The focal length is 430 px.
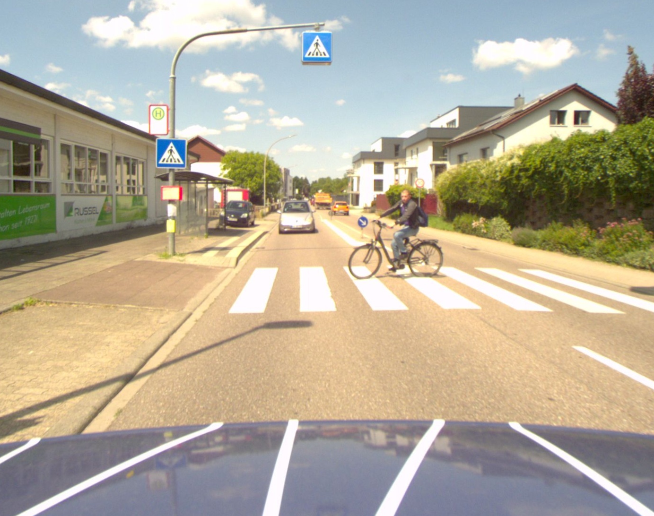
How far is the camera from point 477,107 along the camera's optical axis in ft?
186

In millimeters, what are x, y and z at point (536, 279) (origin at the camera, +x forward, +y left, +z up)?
(9904, -4495, -400)

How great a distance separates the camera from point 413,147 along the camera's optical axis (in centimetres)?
6561

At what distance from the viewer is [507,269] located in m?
11.1

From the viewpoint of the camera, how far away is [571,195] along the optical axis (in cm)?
1461

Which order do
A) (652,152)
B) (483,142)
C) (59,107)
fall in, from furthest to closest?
(483,142), (59,107), (652,152)

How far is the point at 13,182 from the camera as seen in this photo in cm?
1157

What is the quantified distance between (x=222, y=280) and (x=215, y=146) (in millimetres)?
48720

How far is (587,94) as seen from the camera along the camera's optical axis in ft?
110

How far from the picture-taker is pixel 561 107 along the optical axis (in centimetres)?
3371

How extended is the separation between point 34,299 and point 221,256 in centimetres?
552

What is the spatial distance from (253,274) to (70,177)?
31.2 feet

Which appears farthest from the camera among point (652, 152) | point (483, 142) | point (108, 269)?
point (483, 142)

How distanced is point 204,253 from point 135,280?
409cm

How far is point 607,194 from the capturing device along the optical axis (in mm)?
13143

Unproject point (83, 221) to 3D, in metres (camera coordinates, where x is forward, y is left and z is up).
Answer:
(15.51, 9.27, 1.37)

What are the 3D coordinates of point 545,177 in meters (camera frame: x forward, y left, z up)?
(15.03, -7.31, 2.80)

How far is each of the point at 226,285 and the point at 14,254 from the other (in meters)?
7.03

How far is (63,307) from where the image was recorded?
240 inches

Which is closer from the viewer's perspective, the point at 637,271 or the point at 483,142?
the point at 637,271

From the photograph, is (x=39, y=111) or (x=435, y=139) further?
(x=435, y=139)

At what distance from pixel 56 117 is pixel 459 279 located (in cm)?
1331

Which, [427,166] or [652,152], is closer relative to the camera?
[652,152]
